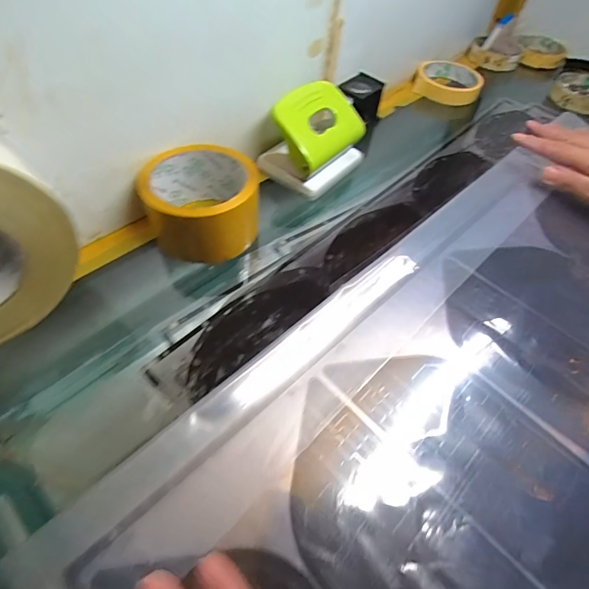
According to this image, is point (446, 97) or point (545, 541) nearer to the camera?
point (545, 541)

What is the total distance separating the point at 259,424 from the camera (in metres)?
0.243

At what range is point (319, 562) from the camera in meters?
0.201

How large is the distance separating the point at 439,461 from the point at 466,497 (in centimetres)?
2.3

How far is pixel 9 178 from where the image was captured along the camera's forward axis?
0.202 m

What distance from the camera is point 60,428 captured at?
0.398m

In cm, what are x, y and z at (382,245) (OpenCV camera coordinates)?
(8.1, -4.6, 34.4)

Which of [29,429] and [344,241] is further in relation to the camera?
[29,429]

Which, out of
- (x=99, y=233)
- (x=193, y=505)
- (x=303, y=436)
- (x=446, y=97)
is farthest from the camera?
(x=446, y=97)

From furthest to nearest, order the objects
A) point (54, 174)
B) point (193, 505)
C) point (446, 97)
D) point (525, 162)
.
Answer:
point (446, 97) → point (525, 162) → point (54, 174) → point (193, 505)

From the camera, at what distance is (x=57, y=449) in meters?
0.390

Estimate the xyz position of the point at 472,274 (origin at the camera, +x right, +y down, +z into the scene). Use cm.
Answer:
(15.7, -1.7, 32.8)

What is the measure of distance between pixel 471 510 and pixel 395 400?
7.4 cm

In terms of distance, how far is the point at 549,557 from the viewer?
0.207 metres

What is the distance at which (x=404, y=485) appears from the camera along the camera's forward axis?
0.222 meters

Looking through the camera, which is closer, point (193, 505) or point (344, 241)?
point (193, 505)

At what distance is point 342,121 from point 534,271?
0.784 ft

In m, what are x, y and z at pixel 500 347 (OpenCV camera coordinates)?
(0.157, 0.040, 0.283)

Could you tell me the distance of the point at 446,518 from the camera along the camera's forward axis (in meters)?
0.213

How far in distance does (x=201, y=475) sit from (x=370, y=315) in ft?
0.537

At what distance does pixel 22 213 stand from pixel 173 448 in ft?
0.542

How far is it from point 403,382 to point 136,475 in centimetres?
18.1

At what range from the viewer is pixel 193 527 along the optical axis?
20.5 centimetres
